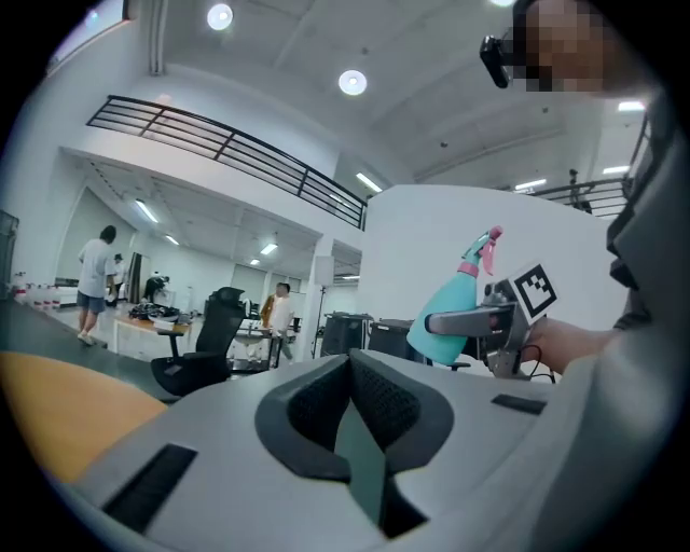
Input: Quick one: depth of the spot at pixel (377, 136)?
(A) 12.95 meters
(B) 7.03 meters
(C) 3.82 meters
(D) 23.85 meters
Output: C
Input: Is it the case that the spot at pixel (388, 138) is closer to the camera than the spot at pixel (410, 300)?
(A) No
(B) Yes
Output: A
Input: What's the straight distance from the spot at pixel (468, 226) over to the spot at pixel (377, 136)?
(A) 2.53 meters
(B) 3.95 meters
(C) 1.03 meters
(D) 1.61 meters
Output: B
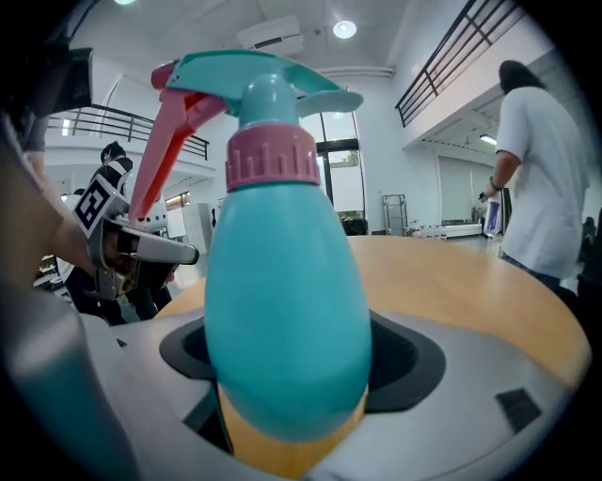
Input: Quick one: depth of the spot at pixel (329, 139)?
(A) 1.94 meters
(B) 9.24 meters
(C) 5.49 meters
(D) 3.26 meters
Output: D
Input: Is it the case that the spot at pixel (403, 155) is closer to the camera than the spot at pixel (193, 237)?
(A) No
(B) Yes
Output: B
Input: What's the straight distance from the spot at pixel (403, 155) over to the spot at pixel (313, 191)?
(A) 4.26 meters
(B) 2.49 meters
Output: A
